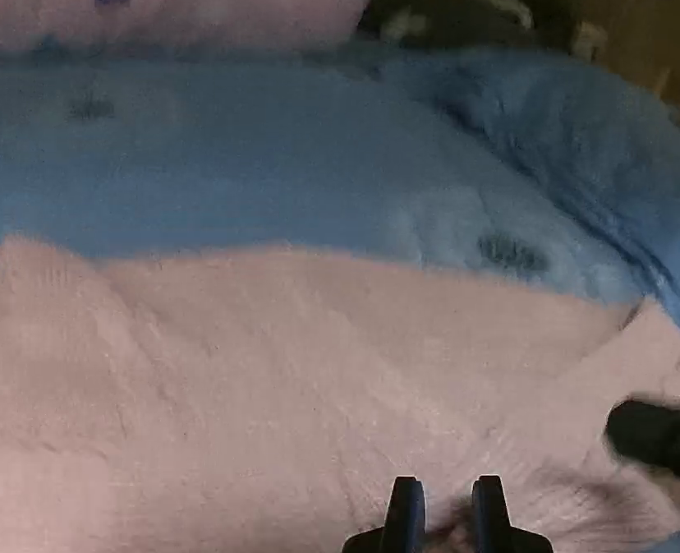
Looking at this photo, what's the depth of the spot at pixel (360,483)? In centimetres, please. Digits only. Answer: 16.1
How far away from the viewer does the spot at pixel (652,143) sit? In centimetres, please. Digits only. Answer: 48.7
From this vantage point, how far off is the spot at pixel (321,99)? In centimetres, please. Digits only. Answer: 51.3
